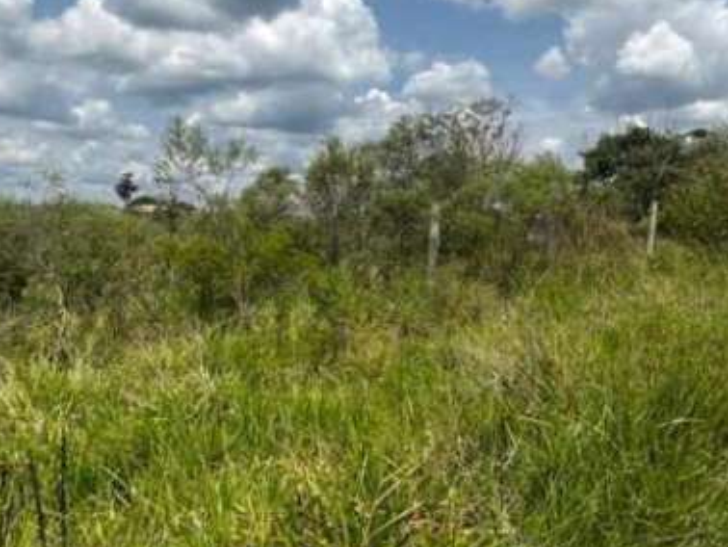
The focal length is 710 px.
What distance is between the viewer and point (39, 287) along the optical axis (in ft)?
28.9

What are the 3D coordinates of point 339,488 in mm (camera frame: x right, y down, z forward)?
(-74, 696, 2289)

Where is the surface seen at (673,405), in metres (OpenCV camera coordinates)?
(1.42, 0.61, 3.12)

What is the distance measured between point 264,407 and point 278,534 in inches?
65.4

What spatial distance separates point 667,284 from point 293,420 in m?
4.46

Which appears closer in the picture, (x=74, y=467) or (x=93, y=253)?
(x=74, y=467)

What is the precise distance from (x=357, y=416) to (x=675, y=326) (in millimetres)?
2236

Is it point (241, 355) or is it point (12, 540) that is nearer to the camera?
point (12, 540)

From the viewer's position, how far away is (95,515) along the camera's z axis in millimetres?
2636

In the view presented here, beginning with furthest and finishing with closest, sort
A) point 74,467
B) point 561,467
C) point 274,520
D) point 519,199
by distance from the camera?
point 519,199 → point 74,467 → point 561,467 → point 274,520

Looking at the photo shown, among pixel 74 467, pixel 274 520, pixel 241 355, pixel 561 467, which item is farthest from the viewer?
pixel 241 355

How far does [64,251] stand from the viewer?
12.5 m

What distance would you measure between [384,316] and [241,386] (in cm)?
315

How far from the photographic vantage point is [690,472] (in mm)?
2631

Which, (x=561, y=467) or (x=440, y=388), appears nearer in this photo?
(x=561, y=467)

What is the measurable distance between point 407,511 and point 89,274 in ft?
32.2

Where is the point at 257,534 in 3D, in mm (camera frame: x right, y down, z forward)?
(-299, 741, 2025)

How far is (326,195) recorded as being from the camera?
1365 centimetres

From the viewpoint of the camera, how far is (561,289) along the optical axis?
7.29 metres

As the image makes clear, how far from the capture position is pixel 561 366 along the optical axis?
3.48 m

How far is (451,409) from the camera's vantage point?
3165 millimetres

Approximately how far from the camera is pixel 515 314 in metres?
5.38

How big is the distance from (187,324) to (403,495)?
16.0ft
